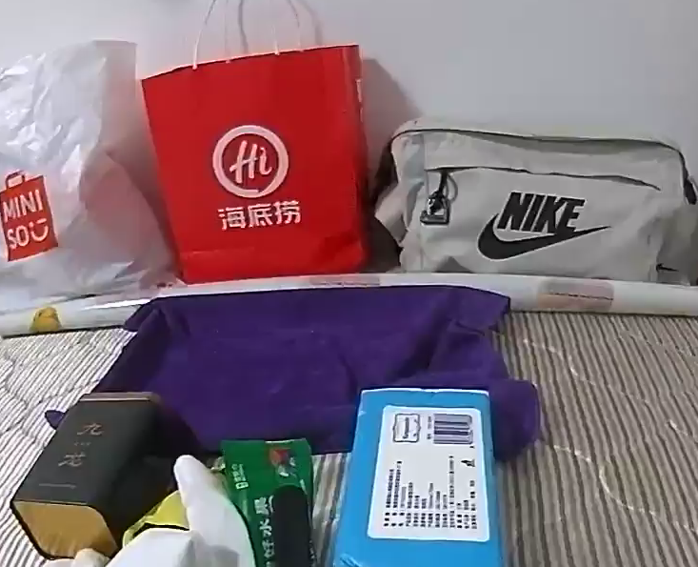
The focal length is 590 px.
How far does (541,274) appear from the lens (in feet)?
1.99

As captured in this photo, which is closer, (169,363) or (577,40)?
(169,363)

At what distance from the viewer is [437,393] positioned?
38.9 cm

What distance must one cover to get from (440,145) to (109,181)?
37.7 cm

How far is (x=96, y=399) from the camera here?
1.375ft

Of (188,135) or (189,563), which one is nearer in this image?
(189,563)

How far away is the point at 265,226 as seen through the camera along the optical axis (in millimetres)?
676

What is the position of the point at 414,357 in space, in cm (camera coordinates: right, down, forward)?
(5.6, 6.3, 49.6)

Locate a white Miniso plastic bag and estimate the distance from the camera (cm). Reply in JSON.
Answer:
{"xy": [57, 181], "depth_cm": 61.0}

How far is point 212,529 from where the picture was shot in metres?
0.29

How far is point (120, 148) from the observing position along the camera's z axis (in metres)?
0.66

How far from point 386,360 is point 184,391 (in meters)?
0.18

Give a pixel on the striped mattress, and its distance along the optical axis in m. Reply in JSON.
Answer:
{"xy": [638, 457], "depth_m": 0.395}

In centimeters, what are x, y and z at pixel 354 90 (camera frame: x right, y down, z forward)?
(0.4, -21.9, 63.3)

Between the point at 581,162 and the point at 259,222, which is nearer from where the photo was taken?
the point at 581,162

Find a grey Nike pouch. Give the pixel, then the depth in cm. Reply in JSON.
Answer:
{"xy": [543, 210], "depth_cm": 60.0}

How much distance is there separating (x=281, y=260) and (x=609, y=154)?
395 mm

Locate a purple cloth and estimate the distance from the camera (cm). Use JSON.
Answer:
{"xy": [305, 362], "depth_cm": 53.3}

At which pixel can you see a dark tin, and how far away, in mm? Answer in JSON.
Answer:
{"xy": [90, 472], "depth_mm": 341}

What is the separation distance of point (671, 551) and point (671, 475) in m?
0.07

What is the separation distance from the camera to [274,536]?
30.0 centimetres

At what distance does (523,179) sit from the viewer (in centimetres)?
60.7

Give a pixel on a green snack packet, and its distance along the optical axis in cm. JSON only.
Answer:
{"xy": [247, 475], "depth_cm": 31.5}
